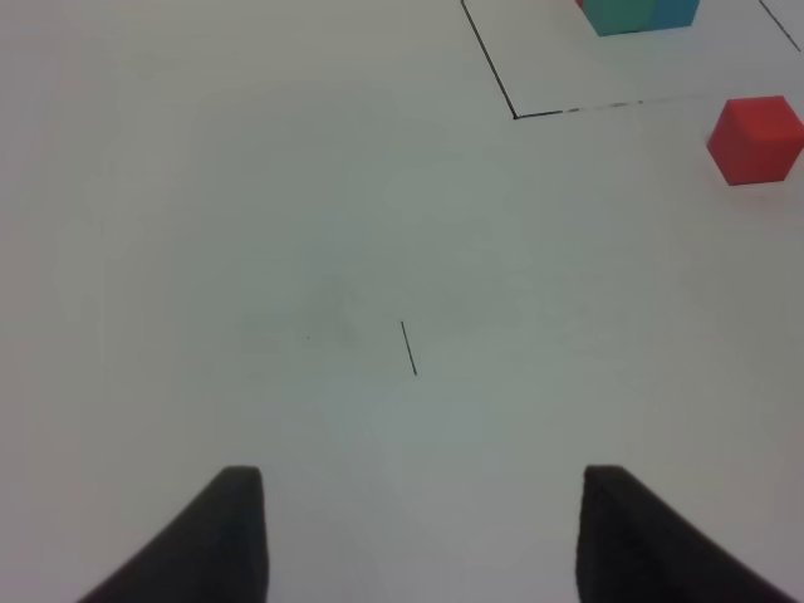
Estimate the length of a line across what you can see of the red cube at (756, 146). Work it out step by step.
Real size ≈ 5.4 cm
Edge pixels: (752, 99), (759, 182)
Size in the image = √((759 − 752)² + (182 − 99)²) = 83 px
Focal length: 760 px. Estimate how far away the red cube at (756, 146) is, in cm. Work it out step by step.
Distance from the camera = focal length × real size ÷ size in the image = 760 × 5.4 ÷ 83 = 49.4 cm
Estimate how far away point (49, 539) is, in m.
0.354
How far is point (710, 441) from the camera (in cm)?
38.7
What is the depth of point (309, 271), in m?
0.451
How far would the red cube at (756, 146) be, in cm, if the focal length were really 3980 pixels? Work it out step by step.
Distance from the camera = focal length × real size ÷ size in the image = 3980 × 5.4 ÷ 83 = 258.9 cm
